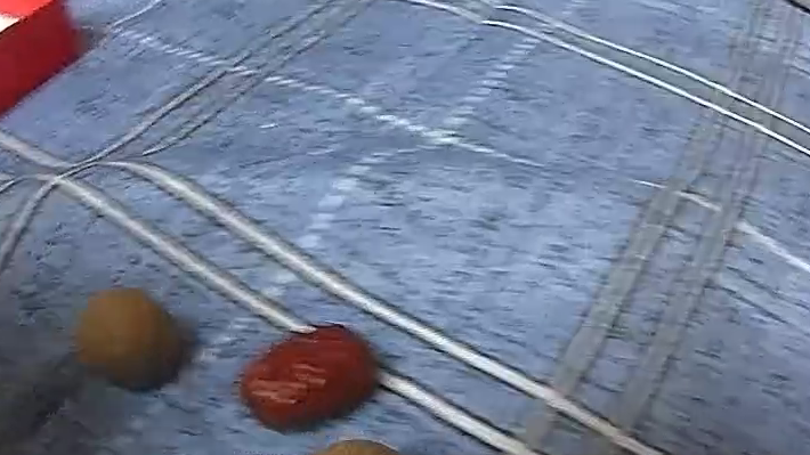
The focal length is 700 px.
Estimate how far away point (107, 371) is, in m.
0.143
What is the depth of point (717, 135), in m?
0.195
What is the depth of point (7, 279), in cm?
17.1
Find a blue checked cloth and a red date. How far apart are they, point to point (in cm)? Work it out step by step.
Blue checked cloth: at (669, 250), depth ≈ 16.2 cm
Red date: at (320, 373), depth ≈ 13.4 cm
Offset across the image ≈ 8.9 cm
Depth offset = 16.2 - 13.4 = 2.8 cm
Distance = √(offset across the image² + depth offset²) = √(8.9² + 2.8²) = 9.3 cm
